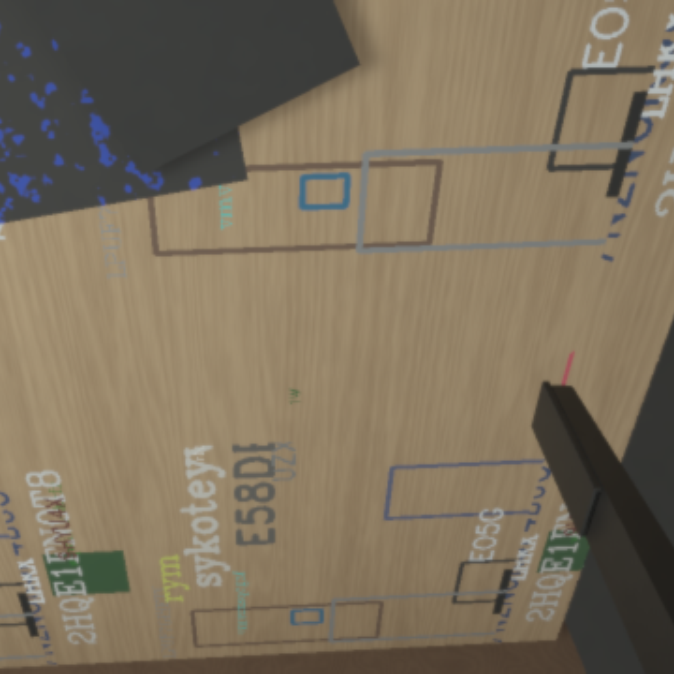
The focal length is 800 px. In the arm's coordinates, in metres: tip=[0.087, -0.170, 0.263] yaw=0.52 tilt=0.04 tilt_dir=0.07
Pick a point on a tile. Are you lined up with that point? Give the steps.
Tile: pixel (193, 64)
Where the gripper would land: (201, 26)
Offset right in the image ≈ -0.004 m
Offset up in the image ≈ -0.015 m
Image right, in the arm's axes = (cos(yaw), sin(yaw)) = (cos(0.52), sin(0.52)) = (0.868, 0.497)
Image up, in the arm's axes = (-sin(yaw), cos(yaw)) = (-0.497, 0.868)
Move = offset right × image right + offset up × image up = -0.004 × (0.868, 0.497) + (-0.015) × (-0.497, 0.868) = (0.004, -0.015) m
Target = tip + move = (0.087, -0.170) + (0.004, -0.015) = (0.091, -0.185) m
Length of the move = √(0.004² + (-0.015)²) = 0.016 m
Lined up (within 0.02 m)? 0.016 < 0.02, so yes
